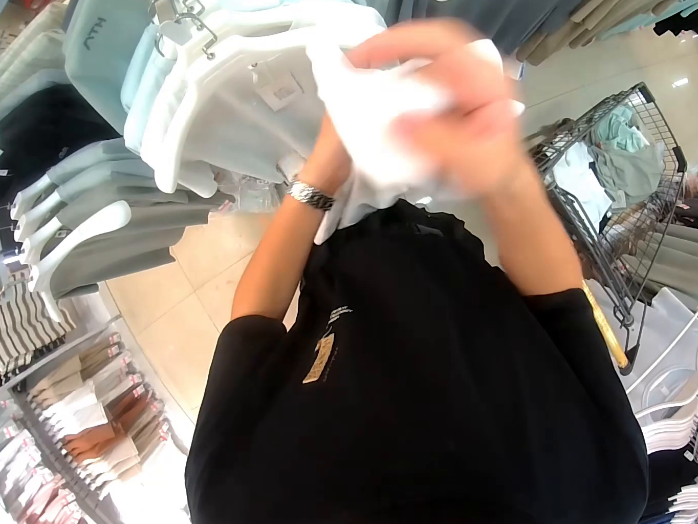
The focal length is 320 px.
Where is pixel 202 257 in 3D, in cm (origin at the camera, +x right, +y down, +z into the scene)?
(-77.7, -2.5, 154.0)

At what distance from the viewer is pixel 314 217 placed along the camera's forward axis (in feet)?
1.269

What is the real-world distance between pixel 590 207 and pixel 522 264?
765mm

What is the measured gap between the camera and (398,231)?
41.4cm

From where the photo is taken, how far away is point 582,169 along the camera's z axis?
74.8 cm

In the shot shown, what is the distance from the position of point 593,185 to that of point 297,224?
0.934 meters

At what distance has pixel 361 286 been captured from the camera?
0.326 meters

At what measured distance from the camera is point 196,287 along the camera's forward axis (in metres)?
1.537

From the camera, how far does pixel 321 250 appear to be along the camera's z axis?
0.523 meters

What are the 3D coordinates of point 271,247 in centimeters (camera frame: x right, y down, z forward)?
(-9.5, -1.7, 37.9)

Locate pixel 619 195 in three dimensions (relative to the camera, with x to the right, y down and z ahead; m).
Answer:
(0.919, -0.238, 0.772)

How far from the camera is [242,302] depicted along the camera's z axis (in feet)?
1.273

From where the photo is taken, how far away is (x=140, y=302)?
1544 millimetres

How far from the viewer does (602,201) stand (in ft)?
2.532
